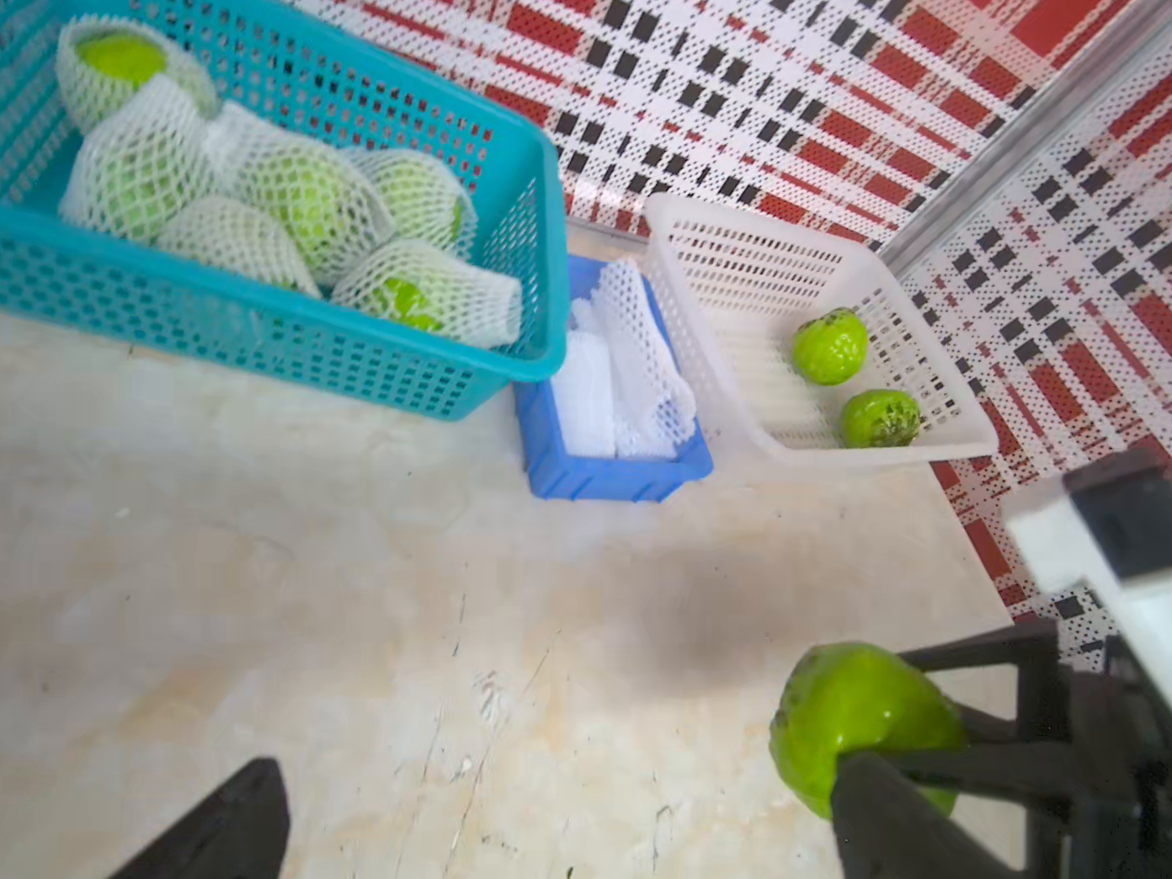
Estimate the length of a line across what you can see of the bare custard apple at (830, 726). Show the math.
Real size ~ 7.3 cm
Edges: (772, 758), (926, 676)
Apparent size = sqrt((926 - 772)**2 + (758 - 676)**2) = 174 px
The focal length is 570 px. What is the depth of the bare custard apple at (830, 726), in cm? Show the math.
Depth = focal length * real size / apparent size = 570 * 7.3 / 174 = 23.9 cm
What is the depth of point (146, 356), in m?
0.343
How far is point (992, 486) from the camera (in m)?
0.695
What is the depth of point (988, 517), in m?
0.695
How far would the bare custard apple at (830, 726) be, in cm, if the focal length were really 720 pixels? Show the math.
Depth = focal length * real size / apparent size = 720 * 7.3 / 174 = 30.2 cm
